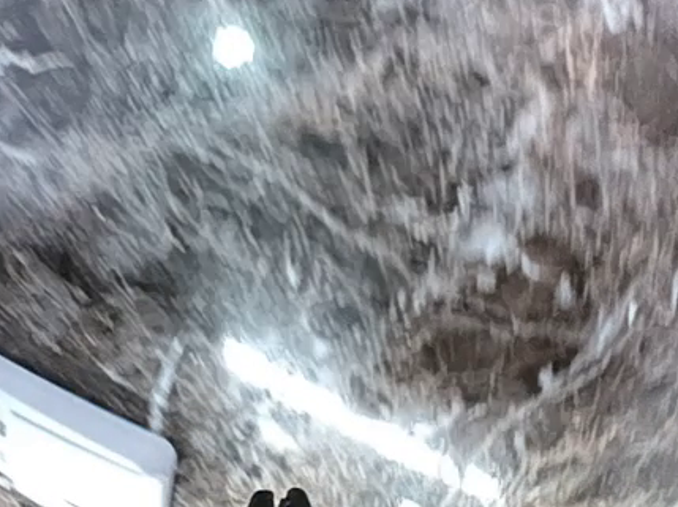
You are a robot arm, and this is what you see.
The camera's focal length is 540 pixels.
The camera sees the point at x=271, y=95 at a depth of 14 centimetres.
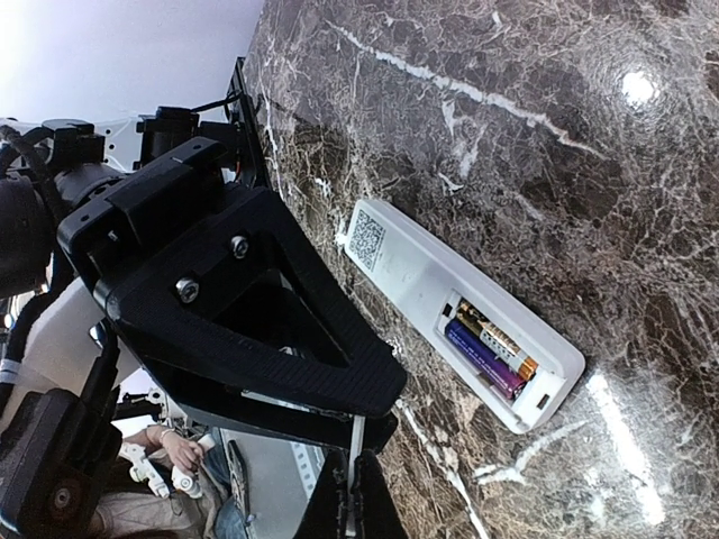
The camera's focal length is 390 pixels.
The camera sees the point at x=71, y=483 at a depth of 8 centimetres.
